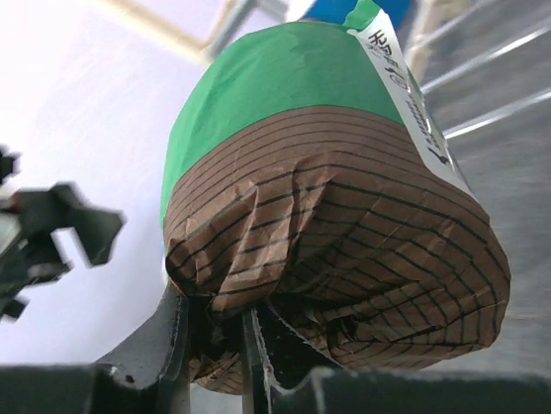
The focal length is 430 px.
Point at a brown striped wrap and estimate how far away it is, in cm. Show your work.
Pixel: (320, 228)
Edges: (166, 264), (488, 221)
Span in the image = √((488 − 166)² + (264 − 221)²) = 325 px
True span ≈ 8.0 cm
Distance = focal length × true span ÷ span in the image = 430 × 8.0 ÷ 325 = 10.6 cm
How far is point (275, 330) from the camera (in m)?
0.10
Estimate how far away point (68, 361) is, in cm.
84.5
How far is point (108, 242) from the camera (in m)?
0.40
